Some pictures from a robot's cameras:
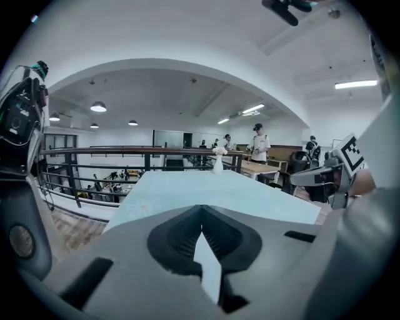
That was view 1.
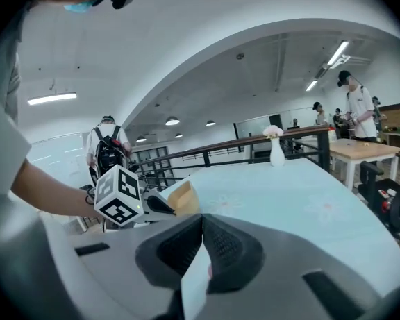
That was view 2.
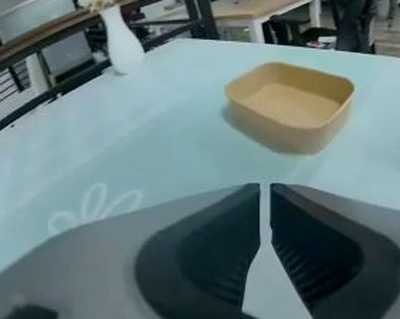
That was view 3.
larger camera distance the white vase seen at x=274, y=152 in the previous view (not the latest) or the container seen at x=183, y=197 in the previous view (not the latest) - the white vase
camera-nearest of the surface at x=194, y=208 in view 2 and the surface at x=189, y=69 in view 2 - the surface at x=194, y=208 in view 2
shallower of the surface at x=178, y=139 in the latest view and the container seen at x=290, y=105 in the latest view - the container seen at x=290, y=105 in the latest view
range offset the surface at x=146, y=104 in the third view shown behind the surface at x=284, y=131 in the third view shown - 23 cm
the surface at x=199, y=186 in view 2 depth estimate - 66 cm
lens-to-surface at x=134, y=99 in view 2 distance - 189 cm
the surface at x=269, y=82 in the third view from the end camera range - 130 cm
